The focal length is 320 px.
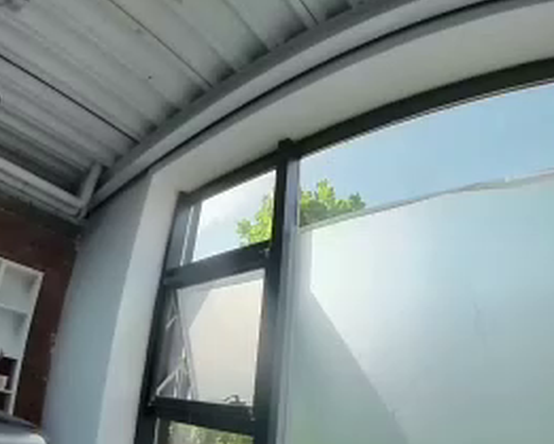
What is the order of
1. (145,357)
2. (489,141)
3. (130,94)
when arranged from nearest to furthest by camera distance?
(489,141) < (145,357) < (130,94)

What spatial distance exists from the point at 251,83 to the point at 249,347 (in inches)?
54.44

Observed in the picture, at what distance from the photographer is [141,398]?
63.07 inches

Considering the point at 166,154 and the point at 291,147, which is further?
the point at 166,154

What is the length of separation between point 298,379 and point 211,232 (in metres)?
1.22

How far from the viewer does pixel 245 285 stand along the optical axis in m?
1.76

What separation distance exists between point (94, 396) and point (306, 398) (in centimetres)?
125.3

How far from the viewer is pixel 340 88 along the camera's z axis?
159.9 centimetres

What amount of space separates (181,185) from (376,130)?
139.2 cm

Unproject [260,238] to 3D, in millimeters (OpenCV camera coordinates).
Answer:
(-96, 93, 1834)

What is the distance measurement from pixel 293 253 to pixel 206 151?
90.9 cm

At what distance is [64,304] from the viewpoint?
93.35 inches

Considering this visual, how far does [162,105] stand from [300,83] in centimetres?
98.6

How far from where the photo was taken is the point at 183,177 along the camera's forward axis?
2258 millimetres

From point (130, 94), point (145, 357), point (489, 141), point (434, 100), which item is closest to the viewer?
point (489, 141)

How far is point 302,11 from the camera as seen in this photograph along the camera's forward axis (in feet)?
5.17

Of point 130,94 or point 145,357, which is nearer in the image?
point 145,357

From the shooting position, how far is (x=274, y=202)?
1705mm

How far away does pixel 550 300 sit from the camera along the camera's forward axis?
86.7 cm

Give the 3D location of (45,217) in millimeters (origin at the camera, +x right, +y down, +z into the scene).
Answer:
(-2040, -134, 2526)

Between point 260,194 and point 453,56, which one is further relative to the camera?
point 260,194

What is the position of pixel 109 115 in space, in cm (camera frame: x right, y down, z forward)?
(-115.2, -78.9, 214.5)

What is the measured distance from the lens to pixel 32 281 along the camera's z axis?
204.0cm
